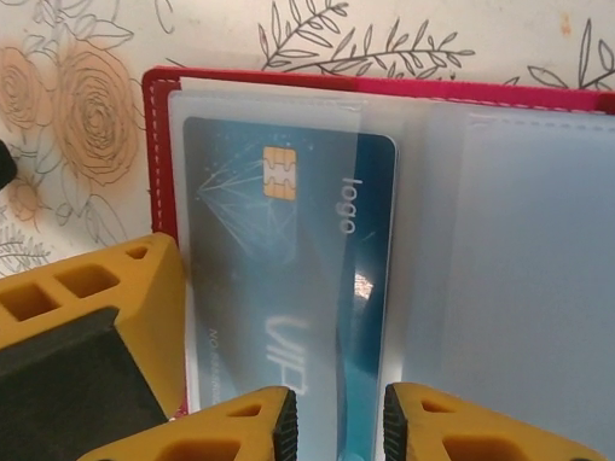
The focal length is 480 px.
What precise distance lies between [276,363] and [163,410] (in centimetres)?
2.8

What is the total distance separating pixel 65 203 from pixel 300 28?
0.358ft

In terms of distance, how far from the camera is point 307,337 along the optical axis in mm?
110

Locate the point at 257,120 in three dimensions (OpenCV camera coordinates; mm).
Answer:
(-10, -23, 102)

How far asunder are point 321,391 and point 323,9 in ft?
0.280

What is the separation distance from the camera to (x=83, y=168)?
15.7 centimetres

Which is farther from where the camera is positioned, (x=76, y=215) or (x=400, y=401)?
(x=76, y=215)

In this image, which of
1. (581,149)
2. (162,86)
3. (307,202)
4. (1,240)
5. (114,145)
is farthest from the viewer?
(1,240)

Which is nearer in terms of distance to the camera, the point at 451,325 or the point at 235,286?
the point at 451,325

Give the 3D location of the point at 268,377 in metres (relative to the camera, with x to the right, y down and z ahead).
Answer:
(-0.010, 0.037, 0.121)

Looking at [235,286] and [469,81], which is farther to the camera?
[235,286]

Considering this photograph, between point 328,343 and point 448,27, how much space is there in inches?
2.76

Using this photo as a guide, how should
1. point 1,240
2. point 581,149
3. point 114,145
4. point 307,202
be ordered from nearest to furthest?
point 581,149
point 307,202
point 114,145
point 1,240

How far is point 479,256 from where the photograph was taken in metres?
0.086

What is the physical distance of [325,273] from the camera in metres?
0.103

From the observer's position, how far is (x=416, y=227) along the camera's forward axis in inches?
3.53

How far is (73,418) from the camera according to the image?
0.286ft

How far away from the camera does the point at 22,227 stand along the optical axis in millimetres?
188

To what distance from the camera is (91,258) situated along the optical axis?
105 mm

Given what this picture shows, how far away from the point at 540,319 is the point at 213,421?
0.197ft

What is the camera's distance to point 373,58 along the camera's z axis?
0.095 metres

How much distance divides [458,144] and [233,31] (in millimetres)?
60

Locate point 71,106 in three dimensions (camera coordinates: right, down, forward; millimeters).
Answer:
(-73, -38, 152)
